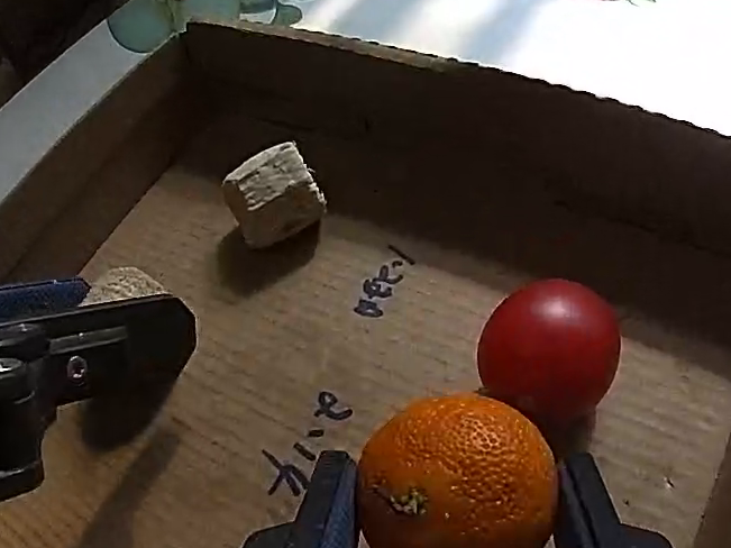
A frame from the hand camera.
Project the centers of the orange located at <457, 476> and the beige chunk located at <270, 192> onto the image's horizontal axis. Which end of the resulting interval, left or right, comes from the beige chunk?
Left.

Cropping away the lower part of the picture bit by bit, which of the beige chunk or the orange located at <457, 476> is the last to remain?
The beige chunk.

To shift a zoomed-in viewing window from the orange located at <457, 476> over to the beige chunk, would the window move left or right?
Left.

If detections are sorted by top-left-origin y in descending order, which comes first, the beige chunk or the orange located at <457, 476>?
The orange.

